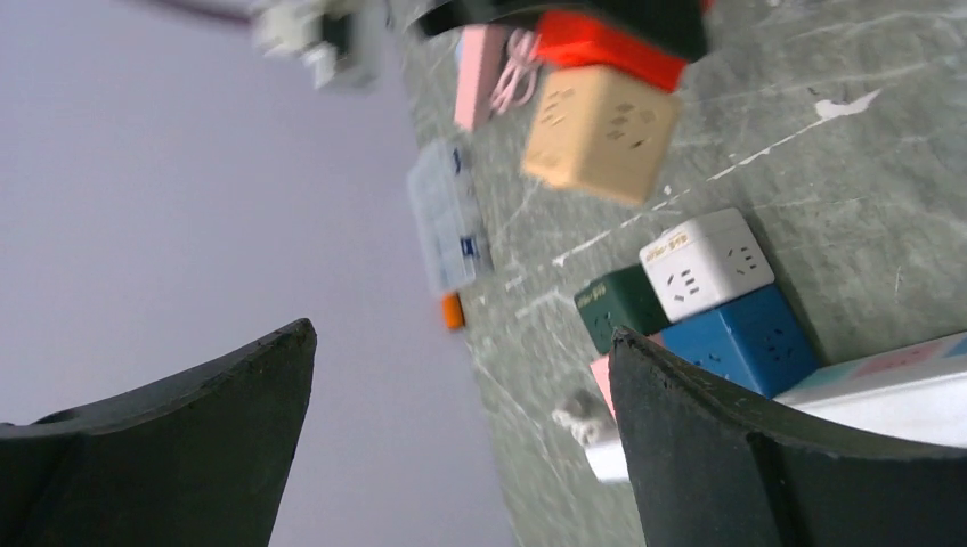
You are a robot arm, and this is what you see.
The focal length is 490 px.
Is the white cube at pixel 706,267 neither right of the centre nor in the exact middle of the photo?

No.

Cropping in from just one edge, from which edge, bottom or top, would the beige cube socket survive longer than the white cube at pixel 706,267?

Bottom.

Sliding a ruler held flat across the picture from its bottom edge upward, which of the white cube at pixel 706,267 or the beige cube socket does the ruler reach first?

The white cube.

